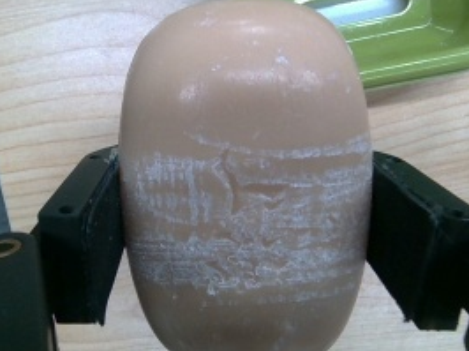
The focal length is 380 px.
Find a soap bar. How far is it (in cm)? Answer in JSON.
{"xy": [245, 147], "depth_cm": 7.2}
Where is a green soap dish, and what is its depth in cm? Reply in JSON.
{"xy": [427, 14], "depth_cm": 14.1}
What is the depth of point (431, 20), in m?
0.141
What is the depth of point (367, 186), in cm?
8.0
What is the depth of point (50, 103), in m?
0.163
